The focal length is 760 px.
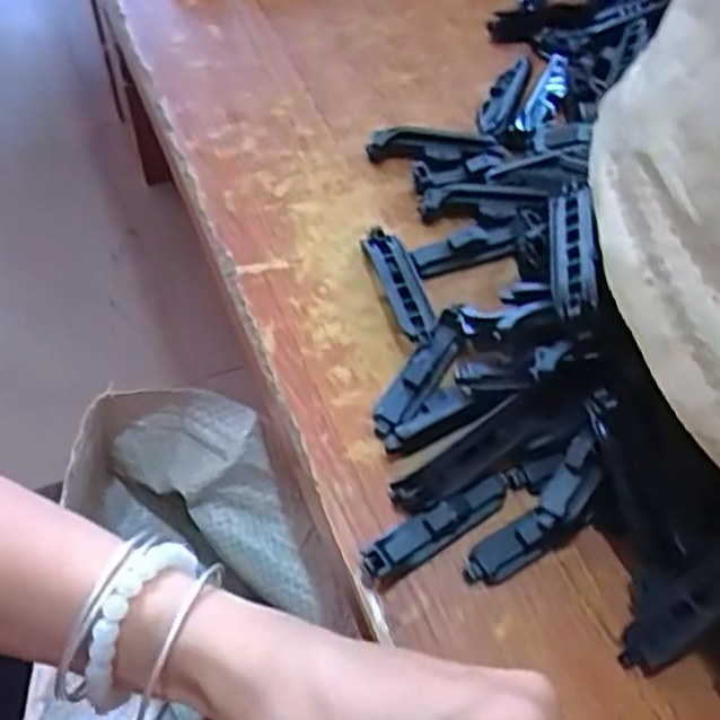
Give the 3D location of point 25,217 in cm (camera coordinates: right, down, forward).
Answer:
(-49.5, -21.1, 113.0)

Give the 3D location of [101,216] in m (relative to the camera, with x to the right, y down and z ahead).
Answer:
(-0.374, -0.208, 1.105)

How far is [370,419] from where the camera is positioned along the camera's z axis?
0.351 meters

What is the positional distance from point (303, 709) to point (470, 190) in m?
0.284

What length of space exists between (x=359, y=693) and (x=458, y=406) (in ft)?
0.509

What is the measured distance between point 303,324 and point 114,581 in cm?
16.8

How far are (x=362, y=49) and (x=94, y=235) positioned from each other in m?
0.752

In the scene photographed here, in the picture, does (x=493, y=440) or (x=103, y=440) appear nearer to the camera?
(x=493, y=440)

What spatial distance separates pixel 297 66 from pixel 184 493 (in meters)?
0.263

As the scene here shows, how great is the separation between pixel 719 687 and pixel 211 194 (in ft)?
1.091

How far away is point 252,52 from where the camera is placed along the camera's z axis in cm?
46.2

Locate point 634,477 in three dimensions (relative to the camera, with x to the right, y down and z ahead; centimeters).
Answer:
(11.4, 4.9, 31.7)

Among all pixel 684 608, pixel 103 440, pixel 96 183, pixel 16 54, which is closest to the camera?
pixel 684 608

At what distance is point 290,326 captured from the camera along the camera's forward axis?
1.227ft

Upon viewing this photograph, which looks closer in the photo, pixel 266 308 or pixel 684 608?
pixel 684 608

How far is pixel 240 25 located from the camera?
47.5 centimetres

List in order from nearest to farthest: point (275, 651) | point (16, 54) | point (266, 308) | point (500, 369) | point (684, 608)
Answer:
point (275, 651) < point (684, 608) < point (500, 369) < point (266, 308) < point (16, 54)

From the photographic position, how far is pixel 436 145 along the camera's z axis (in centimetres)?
42.5

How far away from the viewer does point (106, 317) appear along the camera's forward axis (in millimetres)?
1215

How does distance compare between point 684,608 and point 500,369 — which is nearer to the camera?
point 684,608

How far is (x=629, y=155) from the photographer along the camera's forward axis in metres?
0.299

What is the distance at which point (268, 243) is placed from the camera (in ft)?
1.302

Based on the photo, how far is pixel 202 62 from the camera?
45.4 cm
